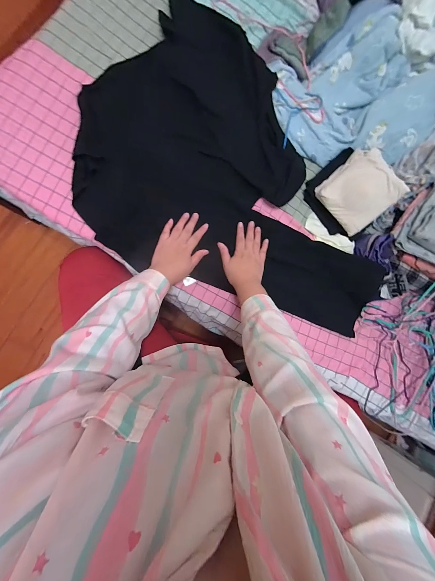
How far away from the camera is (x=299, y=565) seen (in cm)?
16.8

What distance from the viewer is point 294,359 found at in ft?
1.159

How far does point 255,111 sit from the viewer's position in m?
0.551

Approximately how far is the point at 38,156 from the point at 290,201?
62.0 cm

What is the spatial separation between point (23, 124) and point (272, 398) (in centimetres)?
73.4

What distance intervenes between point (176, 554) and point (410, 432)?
0.822m

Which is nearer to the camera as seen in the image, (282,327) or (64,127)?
(282,327)

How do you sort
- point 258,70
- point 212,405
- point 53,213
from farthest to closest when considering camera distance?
point 258,70
point 53,213
point 212,405

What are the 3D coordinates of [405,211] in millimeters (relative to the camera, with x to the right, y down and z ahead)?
(528, -224, 655)

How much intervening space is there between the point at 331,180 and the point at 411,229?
25.1 centimetres

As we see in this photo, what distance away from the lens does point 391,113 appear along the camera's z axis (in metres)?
0.589

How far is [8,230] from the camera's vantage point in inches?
36.29

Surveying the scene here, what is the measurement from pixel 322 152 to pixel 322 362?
22.67 inches

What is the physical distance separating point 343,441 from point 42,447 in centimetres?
30.6

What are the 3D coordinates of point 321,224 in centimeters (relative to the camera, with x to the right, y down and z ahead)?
(29.6, -18.9, 65.2)

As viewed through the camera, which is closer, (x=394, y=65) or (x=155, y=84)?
(x=155, y=84)

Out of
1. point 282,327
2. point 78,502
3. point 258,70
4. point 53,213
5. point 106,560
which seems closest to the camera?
point 106,560

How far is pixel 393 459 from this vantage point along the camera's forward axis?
0.877 metres

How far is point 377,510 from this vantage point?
0.697ft

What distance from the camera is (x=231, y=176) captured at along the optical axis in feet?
1.873

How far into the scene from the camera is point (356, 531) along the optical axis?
201 mm

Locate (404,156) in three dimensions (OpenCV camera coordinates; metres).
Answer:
(0.496, -0.357, 0.610)

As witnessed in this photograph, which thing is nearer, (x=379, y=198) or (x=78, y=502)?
(x=78, y=502)
